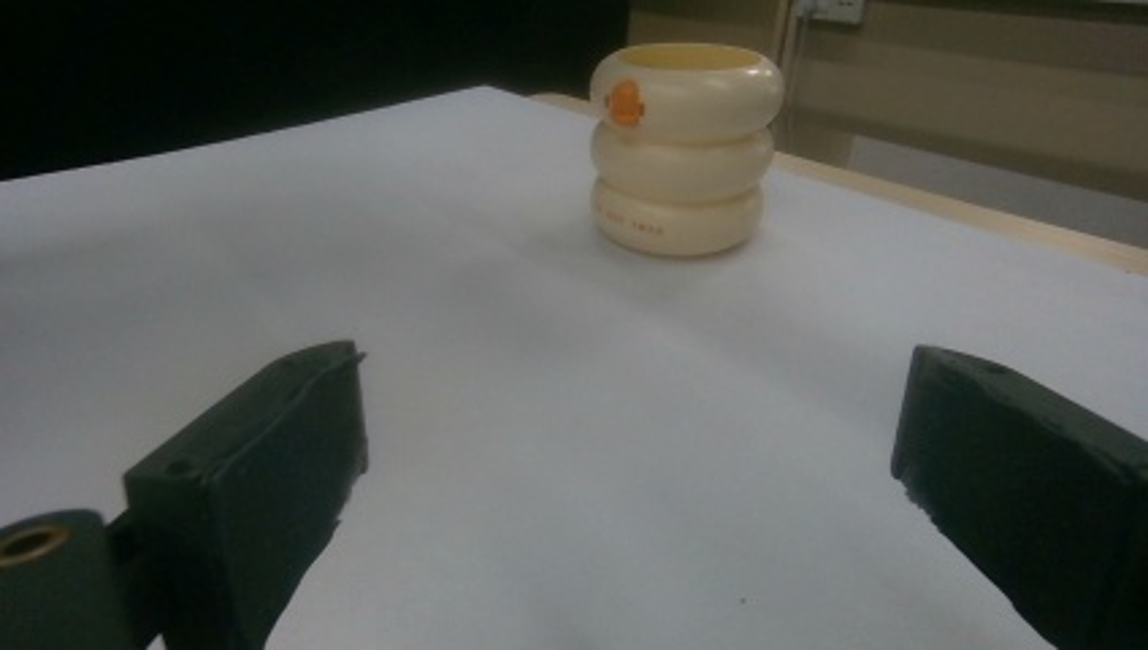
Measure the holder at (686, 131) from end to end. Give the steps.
Real span ≈ 12.5 cm
Endpoints: (687, 44), (687, 255)
Span in pixels = 255 - 44 = 211 px
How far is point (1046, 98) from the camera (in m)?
1.299
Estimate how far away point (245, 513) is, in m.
0.059
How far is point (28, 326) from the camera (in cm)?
27.9
